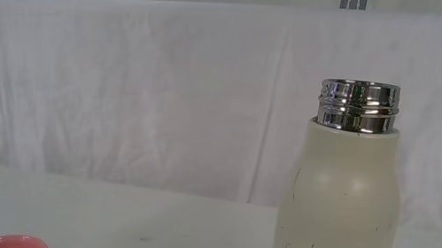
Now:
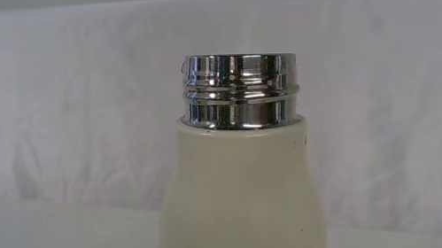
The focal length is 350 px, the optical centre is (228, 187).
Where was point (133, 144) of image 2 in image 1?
[163, 131]
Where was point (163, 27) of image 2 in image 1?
[204, 27]
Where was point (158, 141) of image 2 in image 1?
[187, 130]
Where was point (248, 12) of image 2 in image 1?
[283, 23]
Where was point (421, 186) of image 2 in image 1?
[417, 188]
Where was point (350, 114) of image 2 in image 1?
hidden
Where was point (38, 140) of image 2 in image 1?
[71, 119]
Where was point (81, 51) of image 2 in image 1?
[123, 41]
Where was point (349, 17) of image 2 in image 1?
[371, 36]
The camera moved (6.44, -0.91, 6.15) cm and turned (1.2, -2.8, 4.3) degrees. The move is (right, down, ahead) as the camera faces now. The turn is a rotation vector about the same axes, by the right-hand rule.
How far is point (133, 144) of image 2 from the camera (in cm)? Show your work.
Same point in image 1: (163, 131)
Lens distortion: small
With the camera's turn undone = (163, 131) rotated by (-1.2, 2.8, -4.3) degrees = (177, 143)
Shift in x = 177 - 133 = 44 px
Pixels from centre = 177 - 228 = -51 px
Depth = (focal length * move right - pixels from centre * move ahead) / shift = (350 * 6.44 - (-51) * 6.15) / 44 = (2254 - (-313.65)) / 44 = 2567.65 / 44 = 58.4 cm
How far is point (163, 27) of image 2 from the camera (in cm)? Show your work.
Same point in image 1: (204, 27)
Lens distortion: small
With the camera's turn undone = (204, 27) rotated by (-1.2, 2.8, -4.3) degrees = (210, 38)
Shift in x = 210 - 163 = 47 px
Pixels from centre = 210 - 228 = -18 px
Depth = (focal length * move right - pixels from centre * move ahead) / shift = (350 * 6.44 - (-18) * 6.15) / 47 = (2254 - (-110.7)) / 47 = 2364.7 / 47 = 50.3 cm
